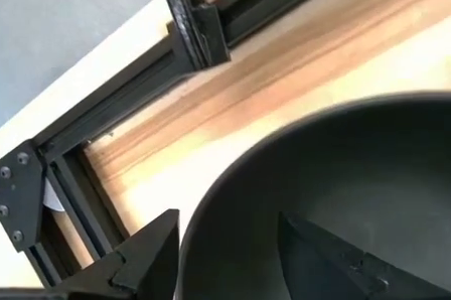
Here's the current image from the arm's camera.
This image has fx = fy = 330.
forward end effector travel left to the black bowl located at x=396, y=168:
3.7 cm
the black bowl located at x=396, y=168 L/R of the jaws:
right
